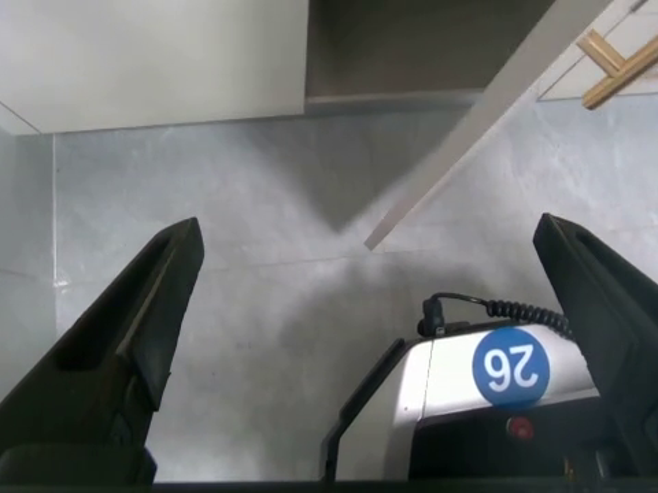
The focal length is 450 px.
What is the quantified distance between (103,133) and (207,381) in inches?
18.59

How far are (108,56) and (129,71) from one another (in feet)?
0.11

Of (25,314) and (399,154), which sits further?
(399,154)

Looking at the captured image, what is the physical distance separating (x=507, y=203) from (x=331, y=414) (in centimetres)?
50.5

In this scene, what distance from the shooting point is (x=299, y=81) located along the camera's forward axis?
0.62 metres

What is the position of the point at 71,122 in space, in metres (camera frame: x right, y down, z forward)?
(-0.373, -0.180, 0.654)

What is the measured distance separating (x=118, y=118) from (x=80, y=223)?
21.8 cm

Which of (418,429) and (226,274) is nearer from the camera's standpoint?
(418,429)

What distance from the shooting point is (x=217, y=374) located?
2.430 feet

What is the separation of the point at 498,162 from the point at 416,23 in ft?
0.98

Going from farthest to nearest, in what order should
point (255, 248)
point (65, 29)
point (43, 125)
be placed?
1. point (255, 248)
2. point (43, 125)
3. point (65, 29)

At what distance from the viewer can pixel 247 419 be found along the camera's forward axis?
0.73 meters

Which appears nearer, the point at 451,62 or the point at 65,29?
the point at 65,29

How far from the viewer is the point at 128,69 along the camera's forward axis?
54.5cm

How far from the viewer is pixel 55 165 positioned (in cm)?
77.6

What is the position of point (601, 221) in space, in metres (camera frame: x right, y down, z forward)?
(0.531, -0.049, 0.852)

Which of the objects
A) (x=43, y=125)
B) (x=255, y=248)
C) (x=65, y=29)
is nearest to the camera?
(x=65, y=29)

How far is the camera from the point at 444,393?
524 millimetres

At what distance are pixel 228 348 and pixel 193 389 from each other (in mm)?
85

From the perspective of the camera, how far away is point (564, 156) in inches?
34.17

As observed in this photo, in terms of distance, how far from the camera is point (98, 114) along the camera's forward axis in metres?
0.64

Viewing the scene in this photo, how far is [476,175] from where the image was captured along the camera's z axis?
0.84 metres

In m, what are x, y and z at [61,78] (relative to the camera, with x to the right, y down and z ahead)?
(-0.327, -0.205, 0.550)
